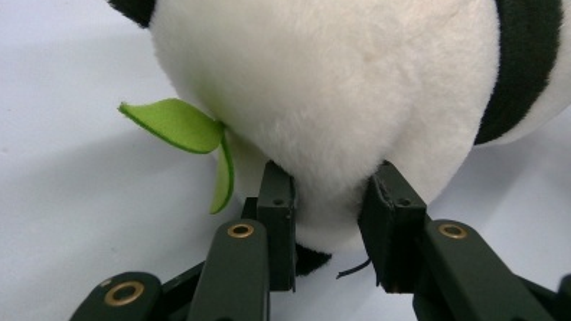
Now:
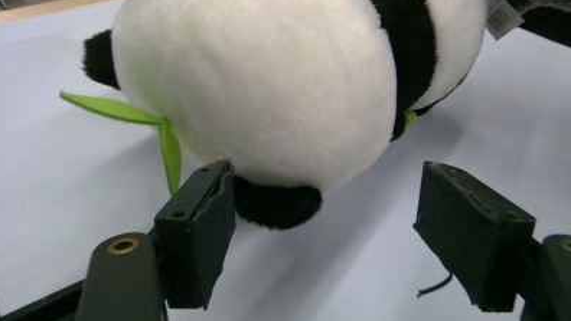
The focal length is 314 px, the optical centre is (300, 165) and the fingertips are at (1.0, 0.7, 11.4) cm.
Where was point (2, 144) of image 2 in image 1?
out of view
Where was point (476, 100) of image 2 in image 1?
[550, 140]
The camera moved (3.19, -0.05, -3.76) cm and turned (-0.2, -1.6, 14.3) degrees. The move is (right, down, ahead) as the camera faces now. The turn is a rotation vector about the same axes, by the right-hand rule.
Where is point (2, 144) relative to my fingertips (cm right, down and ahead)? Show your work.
In image 1: out of view, so can't triangulate
Depth by eye ≈ 18.2 cm
Right of the camera = (x − centre x) × depth ÷ focal length = (2 − 300) × 18.2 ÷ 314 = -17.3 cm
Down from the camera = (y − centre y) × depth ÷ focal length = (144 − 165) × 18.2 ÷ 314 = -1.2 cm
From the fingertips = (right, down, depth) − fingertips = (-17.3, -1.2, 18.2) − (1.0, 0.7, 11.4) = (-18.3, -1.9, 6.8) cm
Between the fingers? no
